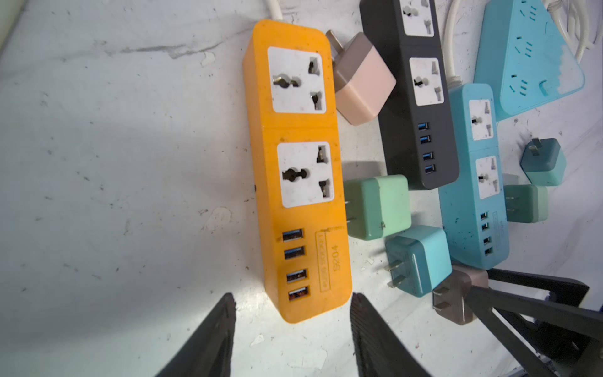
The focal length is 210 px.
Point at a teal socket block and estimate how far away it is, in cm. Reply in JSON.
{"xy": [419, 266], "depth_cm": 16.3}
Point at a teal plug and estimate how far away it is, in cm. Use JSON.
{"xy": [526, 198], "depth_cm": 24.0}
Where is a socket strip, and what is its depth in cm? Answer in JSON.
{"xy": [287, 75], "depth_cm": 12.0}
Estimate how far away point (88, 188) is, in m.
0.109
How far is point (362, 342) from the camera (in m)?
0.083
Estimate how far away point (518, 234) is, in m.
0.276
